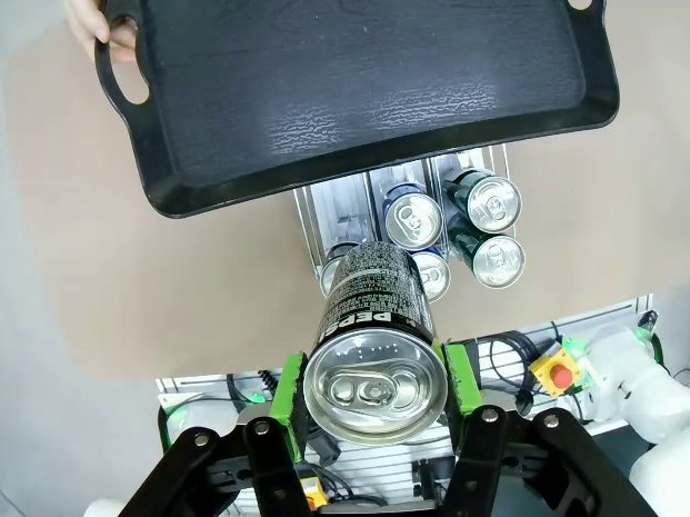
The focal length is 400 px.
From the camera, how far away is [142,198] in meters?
0.505

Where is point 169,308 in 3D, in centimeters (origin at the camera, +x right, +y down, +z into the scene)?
(-25.8, 7.3, 55.1)

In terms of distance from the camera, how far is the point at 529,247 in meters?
0.499

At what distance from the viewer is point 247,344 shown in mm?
559

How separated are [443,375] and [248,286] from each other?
44.3 cm

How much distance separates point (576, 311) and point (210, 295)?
1.734 ft

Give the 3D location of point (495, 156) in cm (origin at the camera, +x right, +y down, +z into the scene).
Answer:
(18.7, -12.7, 46.8)

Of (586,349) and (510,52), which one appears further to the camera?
(586,349)

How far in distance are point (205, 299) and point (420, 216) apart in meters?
0.340

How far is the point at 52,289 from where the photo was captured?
0.556 meters

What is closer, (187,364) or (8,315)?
(187,364)

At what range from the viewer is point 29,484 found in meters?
2.085

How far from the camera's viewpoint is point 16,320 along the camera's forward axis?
163.2 centimetres

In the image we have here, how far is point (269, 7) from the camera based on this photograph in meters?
0.269

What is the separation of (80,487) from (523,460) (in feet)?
10.072

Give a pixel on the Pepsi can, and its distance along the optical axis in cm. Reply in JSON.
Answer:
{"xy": [373, 350], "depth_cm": 12.7}

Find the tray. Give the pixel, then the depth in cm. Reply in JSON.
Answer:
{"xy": [357, 86], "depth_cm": 28.7}

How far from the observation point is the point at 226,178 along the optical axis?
1.033 ft

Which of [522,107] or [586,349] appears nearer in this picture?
[522,107]
